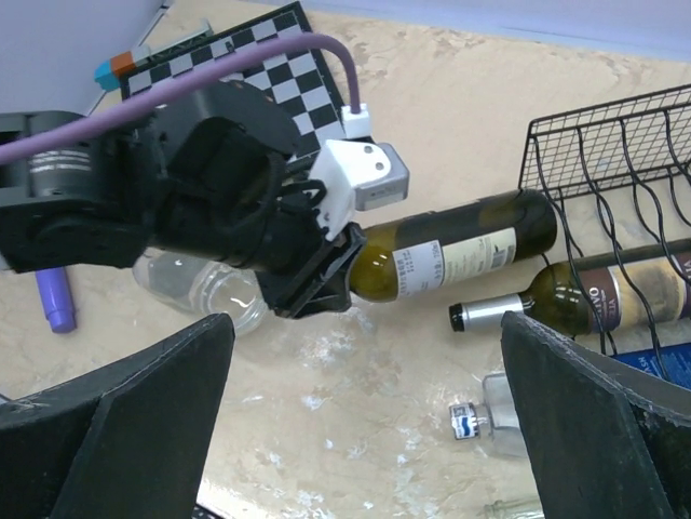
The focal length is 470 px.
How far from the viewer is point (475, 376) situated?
48.3 cm

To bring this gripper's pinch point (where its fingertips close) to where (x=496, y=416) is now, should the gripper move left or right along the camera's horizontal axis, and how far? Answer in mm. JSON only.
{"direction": "right", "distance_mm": 124}

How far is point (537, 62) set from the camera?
0.631 meters

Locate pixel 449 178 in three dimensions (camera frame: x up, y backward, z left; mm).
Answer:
(101, -586, -132)

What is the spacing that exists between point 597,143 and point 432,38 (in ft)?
0.949

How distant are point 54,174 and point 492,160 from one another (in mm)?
483

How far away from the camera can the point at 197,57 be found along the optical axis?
29.74 inches

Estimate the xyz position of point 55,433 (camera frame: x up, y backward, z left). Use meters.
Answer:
(-0.029, -0.080, 0.049)

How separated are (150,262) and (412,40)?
0.504m

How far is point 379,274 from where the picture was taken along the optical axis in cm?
42.2

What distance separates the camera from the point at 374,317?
1.755ft

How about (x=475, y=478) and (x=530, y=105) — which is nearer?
(x=475, y=478)

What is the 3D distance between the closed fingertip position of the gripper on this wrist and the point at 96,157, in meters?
0.199

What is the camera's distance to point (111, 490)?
9.4 cm

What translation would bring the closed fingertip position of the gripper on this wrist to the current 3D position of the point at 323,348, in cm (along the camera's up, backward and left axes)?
(-7.3, -38.6, 3.0)

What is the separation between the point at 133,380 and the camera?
0.102 metres

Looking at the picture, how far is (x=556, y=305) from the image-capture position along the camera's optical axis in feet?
1.403

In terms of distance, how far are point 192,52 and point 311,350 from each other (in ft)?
1.747

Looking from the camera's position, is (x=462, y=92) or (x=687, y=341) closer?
(x=687, y=341)

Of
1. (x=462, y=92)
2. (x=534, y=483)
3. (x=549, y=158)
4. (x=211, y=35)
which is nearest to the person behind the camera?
(x=534, y=483)

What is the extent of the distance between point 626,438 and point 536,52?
69.7cm

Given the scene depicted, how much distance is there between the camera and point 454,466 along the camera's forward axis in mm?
453

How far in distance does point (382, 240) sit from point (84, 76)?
0.676m

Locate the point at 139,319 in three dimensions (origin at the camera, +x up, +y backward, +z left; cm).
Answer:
(-7.6, -60.5, 26.1)

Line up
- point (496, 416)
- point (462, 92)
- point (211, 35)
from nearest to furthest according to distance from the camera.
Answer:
point (496, 416), point (462, 92), point (211, 35)

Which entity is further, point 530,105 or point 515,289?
point 530,105

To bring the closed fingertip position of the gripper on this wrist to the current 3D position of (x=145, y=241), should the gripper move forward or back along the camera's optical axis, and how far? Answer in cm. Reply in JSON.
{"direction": "forward", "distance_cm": 12.6}
